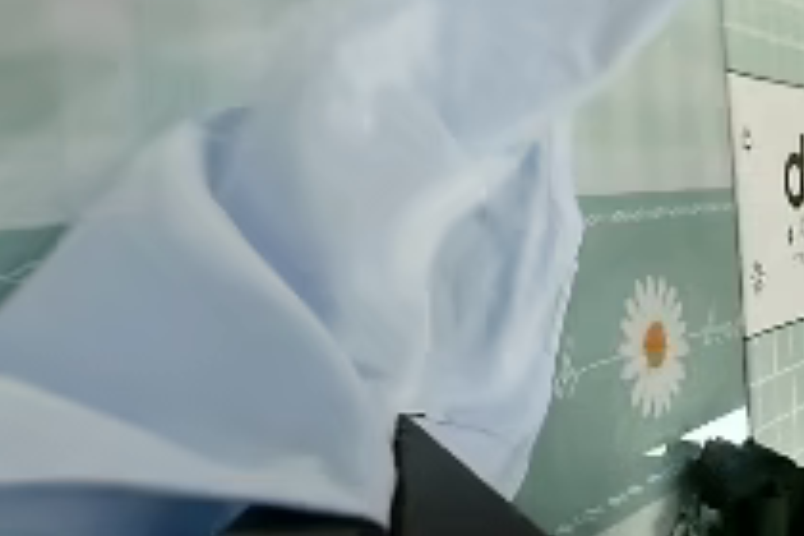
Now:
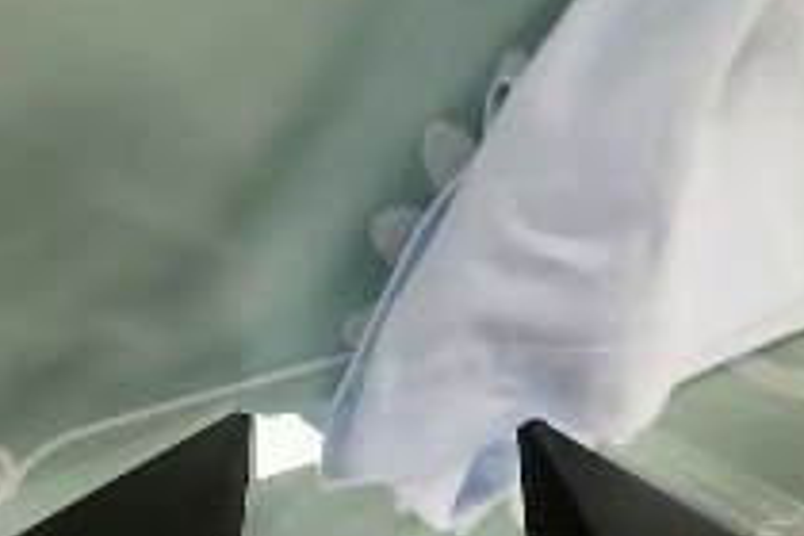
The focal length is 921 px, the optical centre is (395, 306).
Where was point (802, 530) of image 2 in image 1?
out of view
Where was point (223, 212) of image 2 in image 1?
out of view
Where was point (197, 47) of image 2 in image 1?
out of view
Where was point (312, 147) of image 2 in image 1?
out of view
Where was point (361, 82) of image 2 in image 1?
out of view
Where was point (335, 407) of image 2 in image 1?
out of view
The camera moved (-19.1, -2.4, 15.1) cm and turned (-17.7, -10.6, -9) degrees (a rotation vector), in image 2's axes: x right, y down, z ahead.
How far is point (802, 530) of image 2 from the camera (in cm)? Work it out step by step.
In image 1: out of view, so can't triangulate
Estimated depth ≈ 33.7 cm
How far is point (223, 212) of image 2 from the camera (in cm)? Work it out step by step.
In image 1: out of view, so can't triangulate
Estimated depth ≈ 16.1 cm
